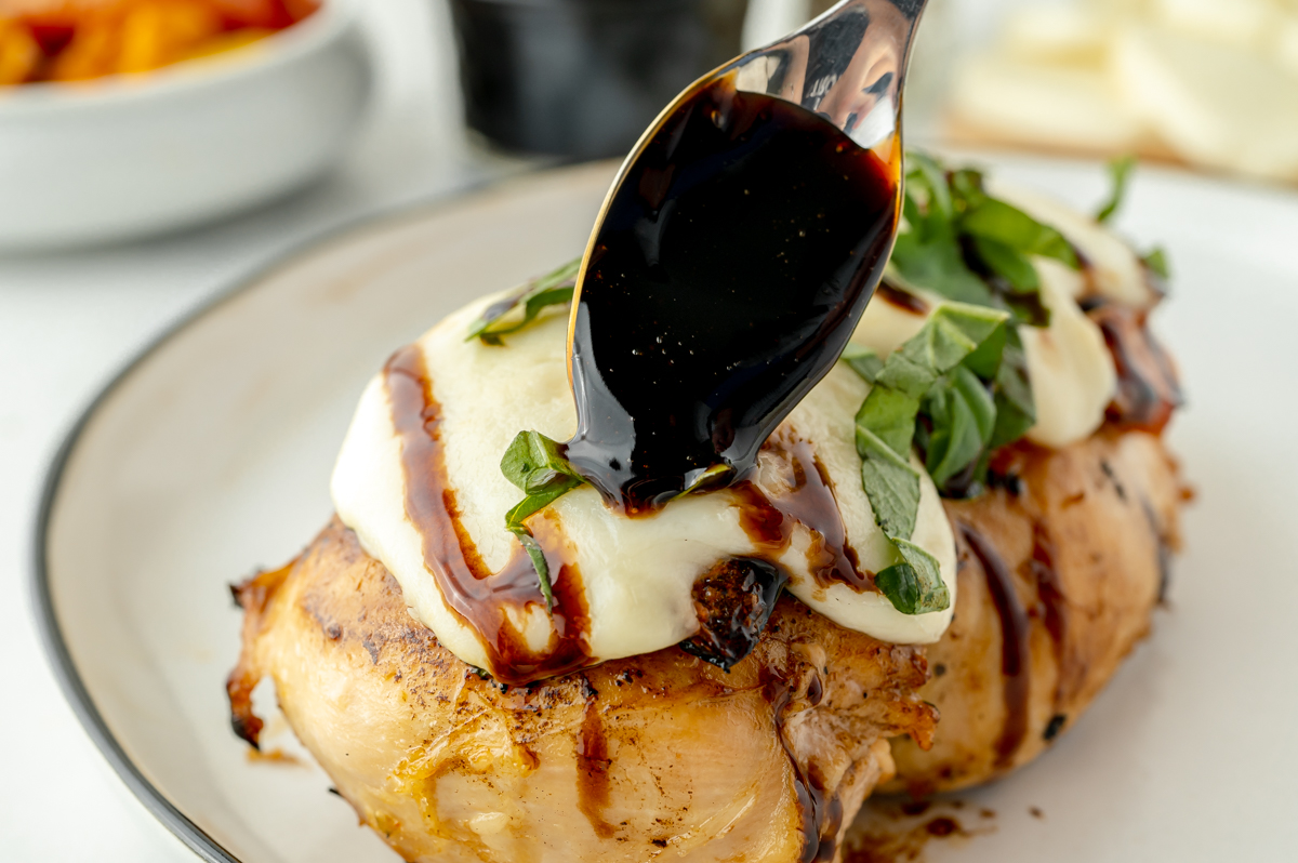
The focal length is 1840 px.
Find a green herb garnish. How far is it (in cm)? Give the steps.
Location: (950, 433)
Endpoints: (893, 606), (955, 303)
Span in pixels = √((955 − 893)² + (606 − 303)²) = 309 px
Actual span ≈ 4.3 cm
Depth = focal length × actual span ÷ span in pixels = 1840 × 4.3 ÷ 309 = 25.6 cm
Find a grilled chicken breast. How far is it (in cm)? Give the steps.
Location: (1043, 601)
Endpoints: (939, 791), (1136, 433)
Span in pixels = √((1136 − 939)² + (791 − 433)²) = 409 px
Actual span ≈ 6.0 cm
Depth = focal length × actual span ÷ span in pixels = 1840 × 6.0 ÷ 409 = 27.0 cm
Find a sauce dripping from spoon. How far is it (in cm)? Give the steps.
Location: (718, 291)
Endpoints: (609, 501), (811, 111)
Span in pixels = √((811 − 609)² + (501 − 111)²) = 439 px
Actual span ≈ 5.3 cm
Depth = focal length × actual span ÷ span in pixels = 1840 × 5.3 ÷ 439 = 22.2 cm
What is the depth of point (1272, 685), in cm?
28.8
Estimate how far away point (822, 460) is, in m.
0.241
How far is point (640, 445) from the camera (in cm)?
22.6
